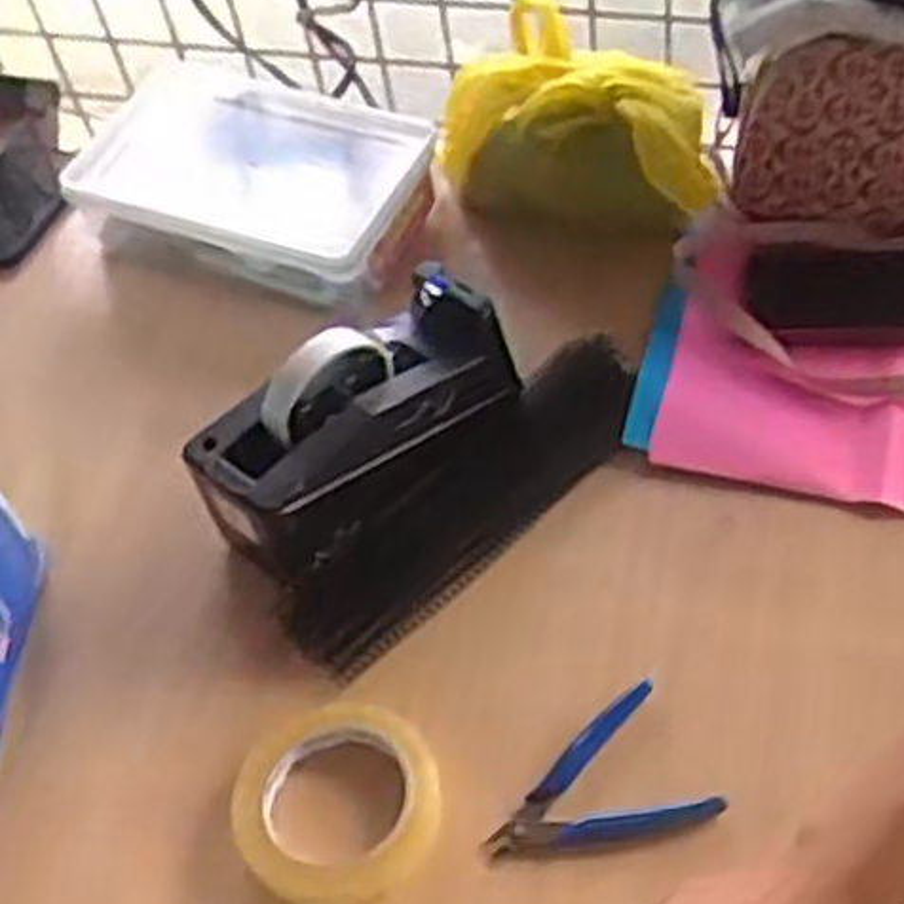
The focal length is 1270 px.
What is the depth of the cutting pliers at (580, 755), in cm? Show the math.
Edge pixels: (486, 848), (726, 800)
Actual size across the line of sight ≈ 12.9 cm
Size in the image = sqrt((726 - 486)^2 + (848 - 800)^2) = 245 px
Distance from the camera = focal length * actual size / size in the image = 1270 * 12.9 / 245 = 66.9 cm
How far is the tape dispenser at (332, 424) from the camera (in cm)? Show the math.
Edge pixels: (219, 534), (492, 303)
Actual size across the line of sight ≈ 21.3 cm
Size in the image = sqrt((492 - 219)^2 + (534 - 303)^2) = 358 px
Distance from the camera = focal length * actual size / size in the image = 1270 * 21.3 / 358 = 75.6 cm
